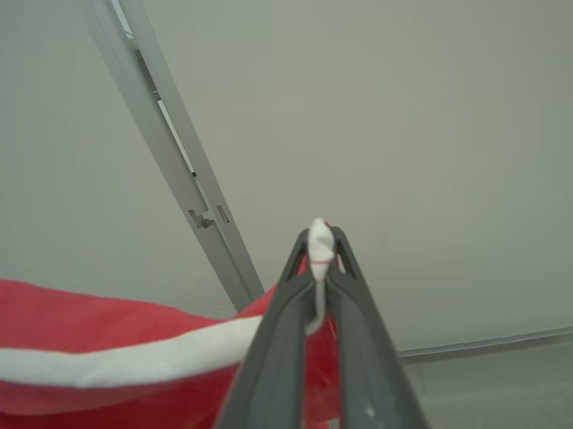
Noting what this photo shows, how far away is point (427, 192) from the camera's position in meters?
0.446

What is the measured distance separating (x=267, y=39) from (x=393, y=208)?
303 millimetres

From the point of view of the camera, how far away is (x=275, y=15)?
365 mm

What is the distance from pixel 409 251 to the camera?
0.496 metres

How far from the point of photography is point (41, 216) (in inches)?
21.48

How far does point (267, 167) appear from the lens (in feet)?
1.500

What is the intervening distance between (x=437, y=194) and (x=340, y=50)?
256 mm

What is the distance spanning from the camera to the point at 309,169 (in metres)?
0.451

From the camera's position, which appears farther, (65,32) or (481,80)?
(65,32)

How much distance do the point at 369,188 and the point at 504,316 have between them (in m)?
0.388

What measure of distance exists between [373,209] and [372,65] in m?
0.210

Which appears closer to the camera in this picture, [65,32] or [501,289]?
[65,32]

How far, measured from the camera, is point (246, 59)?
0.392 m

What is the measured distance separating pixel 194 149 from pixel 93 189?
0.645 feet

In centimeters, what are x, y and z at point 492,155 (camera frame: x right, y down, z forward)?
(30.4, -8.8, 41.0)

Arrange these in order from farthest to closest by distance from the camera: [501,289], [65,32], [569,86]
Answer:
[501,289]
[65,32]
[569,86]

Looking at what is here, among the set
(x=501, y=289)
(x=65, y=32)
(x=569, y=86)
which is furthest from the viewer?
(x=501, y=289)

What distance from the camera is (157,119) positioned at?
44.5 centimetres

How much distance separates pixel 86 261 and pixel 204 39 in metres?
0.461

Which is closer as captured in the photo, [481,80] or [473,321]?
[481,80]

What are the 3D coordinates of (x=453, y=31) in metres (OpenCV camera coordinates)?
(0.208, -0.231, 0.348)

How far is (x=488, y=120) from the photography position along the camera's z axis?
0.390 m

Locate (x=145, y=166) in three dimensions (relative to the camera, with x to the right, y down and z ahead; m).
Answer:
(-0.222, -0.076, 0.482)
